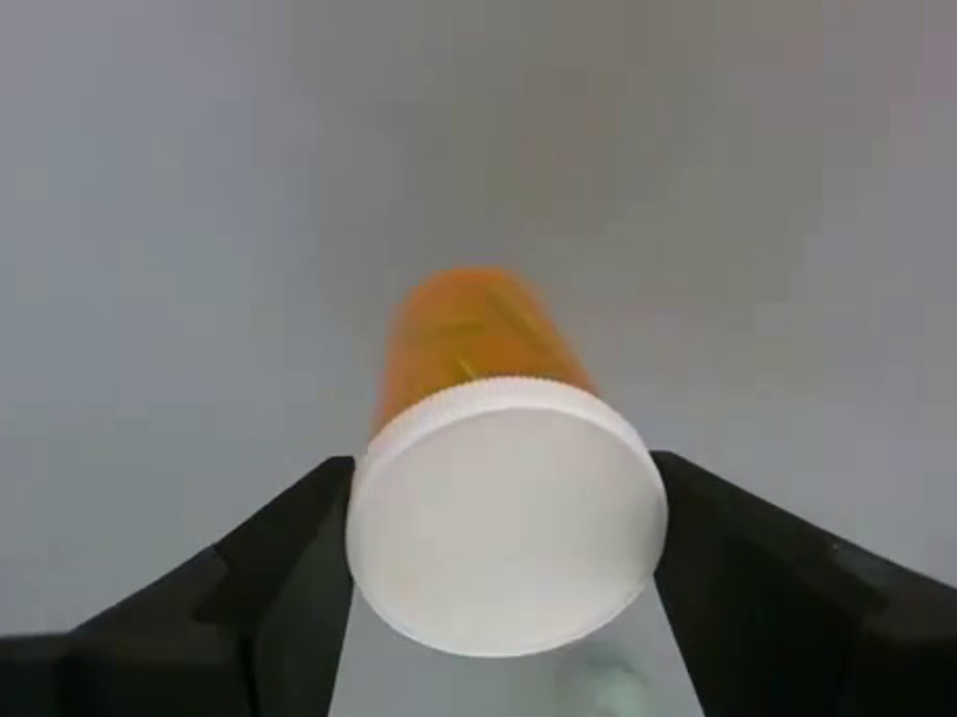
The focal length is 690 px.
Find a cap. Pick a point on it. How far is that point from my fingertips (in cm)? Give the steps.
Where the fingertips would meet: pixel (516, 489), depth ≈ 10.9 cm
Cap: pixel (505, 533), depth ≈ 9.2 cm
Ahead = object depth - fingertip depth = 9.2 - 10.9 = -1.7 cm
Right of the fingertips ≈ -0.3 cm
Down from the fingertips ≈ 0.3 cm
Straight-line distance = √(ahead² + right² + down²) = √((-1.7)² + (-0.3)² + 0.3²) = 1.8 cm
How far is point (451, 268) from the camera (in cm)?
17.9
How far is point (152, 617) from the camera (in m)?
0.061
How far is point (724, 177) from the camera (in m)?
0.158
